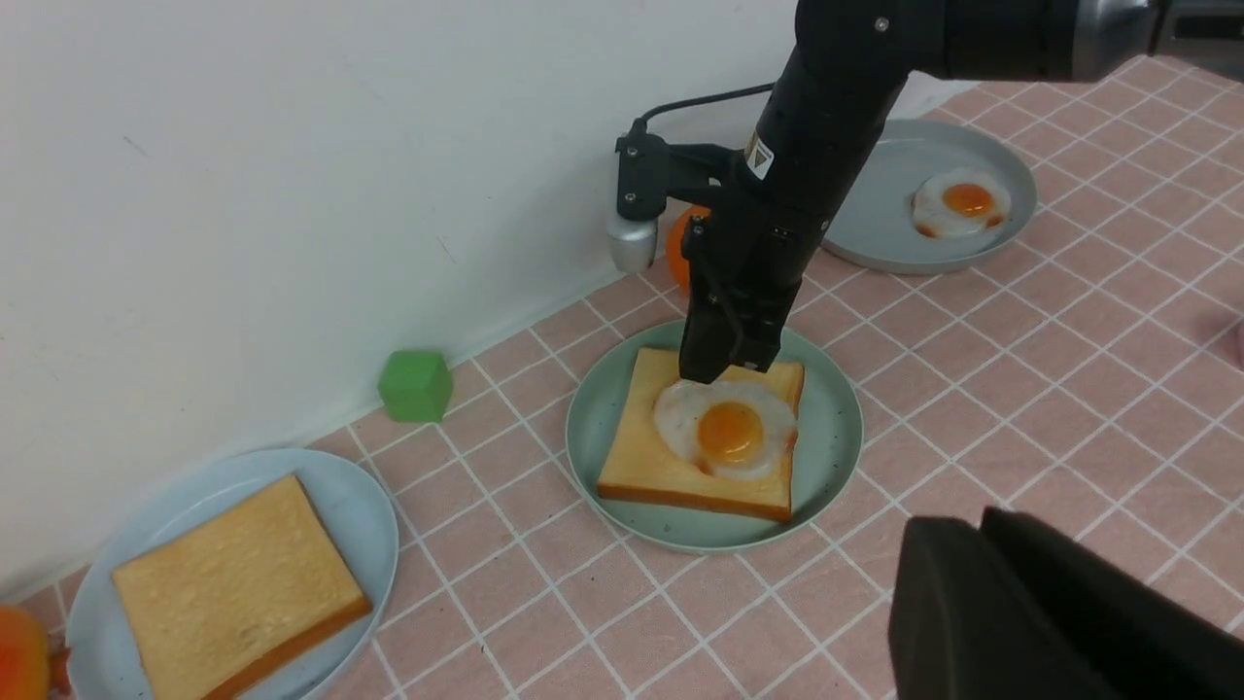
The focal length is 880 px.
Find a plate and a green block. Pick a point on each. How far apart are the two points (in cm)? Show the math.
Plate: at (343, 489), depth ≈ 56.5 cm
Green block: at (416, 380), depth ≈ 58.8 cm
Gap across the image ≈ 8.1 cm
Depth gap = 58.8 - 56.5 = 2.3 cm
Total distance = sqrt(gap across the image^2 + depth gap^2) = sqrt(8.1^2 + 2.3^2) = 8.4 cm
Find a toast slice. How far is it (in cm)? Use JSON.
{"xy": [239, 594], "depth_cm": 50.3}
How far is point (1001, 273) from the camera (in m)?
0.652
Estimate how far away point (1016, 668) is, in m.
0.085
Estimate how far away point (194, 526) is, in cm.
54.5
